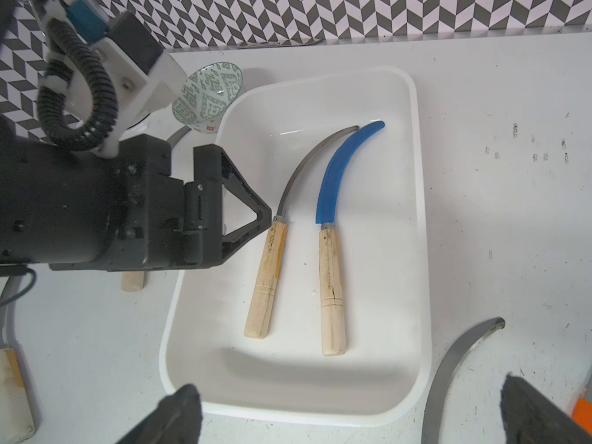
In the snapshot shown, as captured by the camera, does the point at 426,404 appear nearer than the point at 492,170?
Yes

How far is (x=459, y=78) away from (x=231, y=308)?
415 mm

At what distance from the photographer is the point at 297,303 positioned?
33.0 centimetres

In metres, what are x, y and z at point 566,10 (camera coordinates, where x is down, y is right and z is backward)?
(-0.269, 0.367, -0.367)

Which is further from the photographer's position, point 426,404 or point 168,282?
point 168,282

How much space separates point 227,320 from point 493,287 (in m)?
0.285

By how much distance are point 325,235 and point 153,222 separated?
0.209 metres

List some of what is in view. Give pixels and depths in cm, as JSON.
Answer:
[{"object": "white tray", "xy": [421, 225], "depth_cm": 25.9}]

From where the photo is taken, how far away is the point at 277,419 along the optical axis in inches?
8.79

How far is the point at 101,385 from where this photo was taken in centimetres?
37.2

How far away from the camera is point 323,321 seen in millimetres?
304

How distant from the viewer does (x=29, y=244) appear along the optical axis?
134 mm

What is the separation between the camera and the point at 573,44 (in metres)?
0.359

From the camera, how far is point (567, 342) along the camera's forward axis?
9.35 inches

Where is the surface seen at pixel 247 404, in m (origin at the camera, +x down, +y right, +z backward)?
(0.140, -0.038, -0.249)

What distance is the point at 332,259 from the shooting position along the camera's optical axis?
327 millimetres

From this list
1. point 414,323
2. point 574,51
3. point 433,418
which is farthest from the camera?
point 574,51
